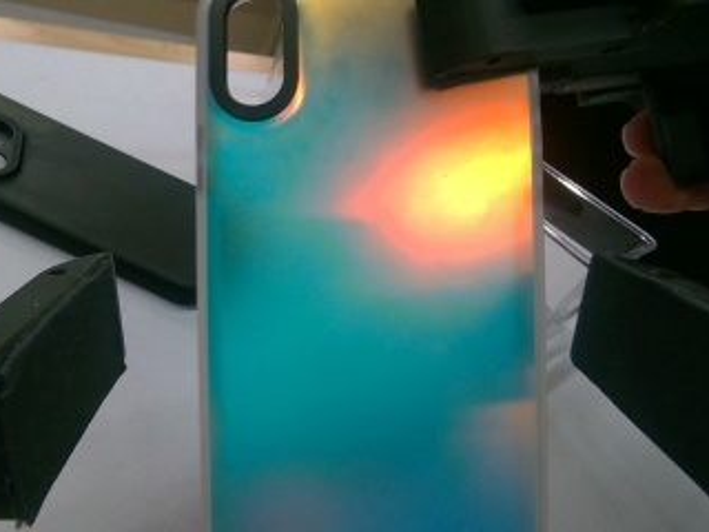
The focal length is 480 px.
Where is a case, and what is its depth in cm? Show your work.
Position in the image: (368, 309)
Edge pixels: (198, 266), (541, 266)
Apparent size = 541 - 198 = 343 px
True size ~ 7.1 cm
Distance = focal length * true size / apparent size = 480 * 7.1 / 343 = 9.9 cm
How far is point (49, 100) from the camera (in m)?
0.28
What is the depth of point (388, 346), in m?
0.10
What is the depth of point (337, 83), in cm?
9.8
